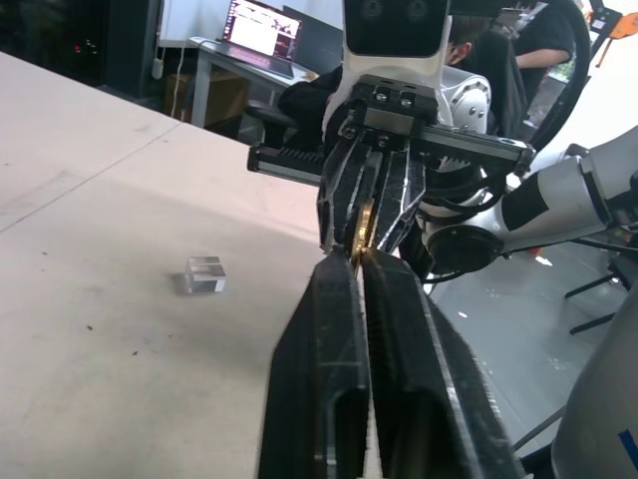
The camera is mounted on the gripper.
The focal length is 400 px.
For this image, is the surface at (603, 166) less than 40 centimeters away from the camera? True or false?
true

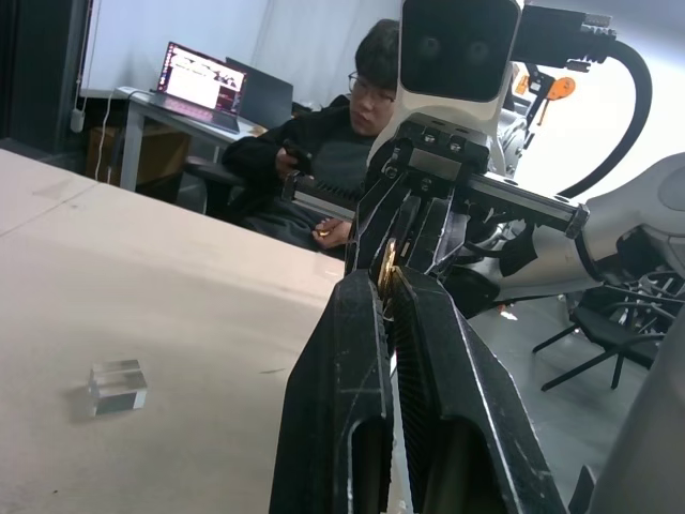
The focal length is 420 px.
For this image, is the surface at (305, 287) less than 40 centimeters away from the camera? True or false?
false

